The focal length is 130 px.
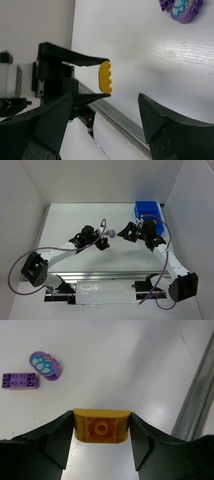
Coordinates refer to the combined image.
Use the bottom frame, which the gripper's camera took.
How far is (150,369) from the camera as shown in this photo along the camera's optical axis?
0.327m

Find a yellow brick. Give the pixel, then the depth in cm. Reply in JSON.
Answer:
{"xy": [101, 426], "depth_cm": 13.3}

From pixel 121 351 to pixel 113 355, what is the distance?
0.084ft

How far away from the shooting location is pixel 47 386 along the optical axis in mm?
289

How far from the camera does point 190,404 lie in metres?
0.330

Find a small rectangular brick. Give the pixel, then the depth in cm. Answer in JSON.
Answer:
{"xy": [19, 381], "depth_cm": 26.5}

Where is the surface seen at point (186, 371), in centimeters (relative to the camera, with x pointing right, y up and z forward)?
(20.7, 7.7, 33.9)

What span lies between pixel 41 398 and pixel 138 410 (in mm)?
216

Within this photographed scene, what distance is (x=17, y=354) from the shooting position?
295 mm

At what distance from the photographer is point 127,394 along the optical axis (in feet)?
1.007

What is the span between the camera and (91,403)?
0.293m

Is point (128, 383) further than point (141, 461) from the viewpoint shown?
Yes

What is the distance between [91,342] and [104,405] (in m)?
0.159

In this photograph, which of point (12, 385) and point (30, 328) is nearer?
point (12, 385)

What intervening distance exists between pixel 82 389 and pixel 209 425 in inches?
12.28

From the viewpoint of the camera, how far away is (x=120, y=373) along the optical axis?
12.42 inches

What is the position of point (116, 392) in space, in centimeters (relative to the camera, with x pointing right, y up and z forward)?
(2.2, 1.9, 30.5)

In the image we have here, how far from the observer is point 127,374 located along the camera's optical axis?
0.317 meters

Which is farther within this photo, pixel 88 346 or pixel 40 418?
pixel 88 346
